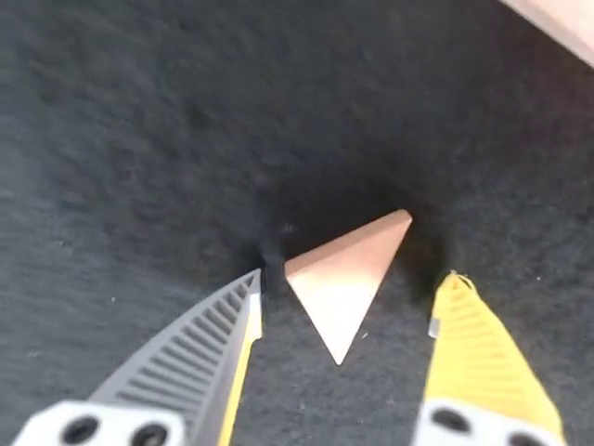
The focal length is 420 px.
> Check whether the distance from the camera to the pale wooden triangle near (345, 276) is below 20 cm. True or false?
true
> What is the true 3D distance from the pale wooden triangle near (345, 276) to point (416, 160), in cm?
about 3.5 cm
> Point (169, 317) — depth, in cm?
about 11.6 cm
